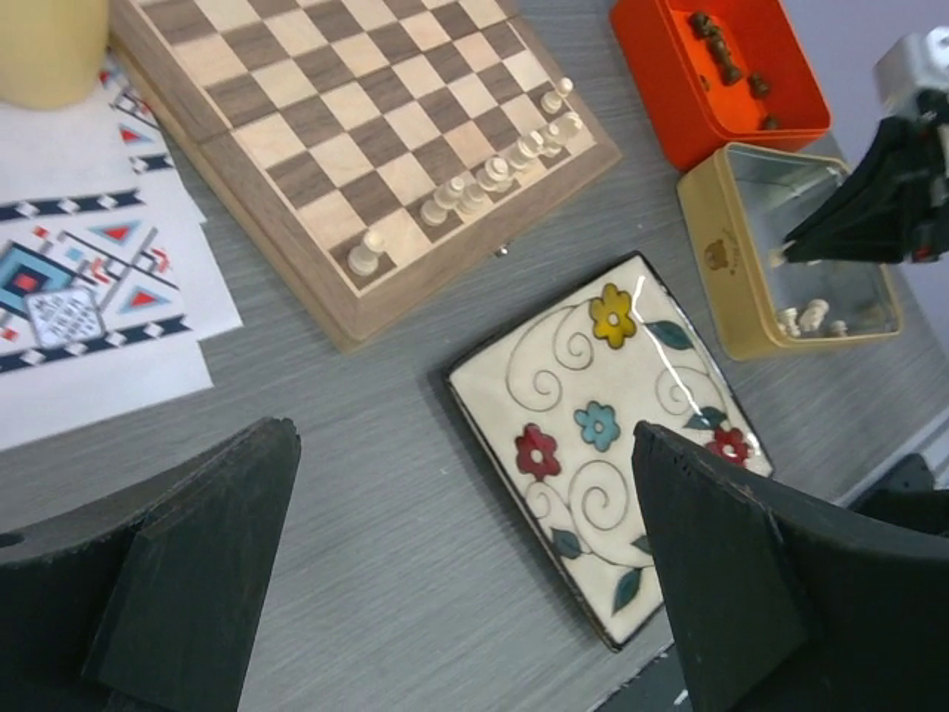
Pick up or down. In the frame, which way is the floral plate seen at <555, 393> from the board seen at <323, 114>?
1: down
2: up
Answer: 1
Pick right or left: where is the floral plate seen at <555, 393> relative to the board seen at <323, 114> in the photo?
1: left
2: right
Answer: 2
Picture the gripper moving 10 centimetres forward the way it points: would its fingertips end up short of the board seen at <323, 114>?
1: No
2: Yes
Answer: 2
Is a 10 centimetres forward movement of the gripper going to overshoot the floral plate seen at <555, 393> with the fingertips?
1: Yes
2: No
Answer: 2
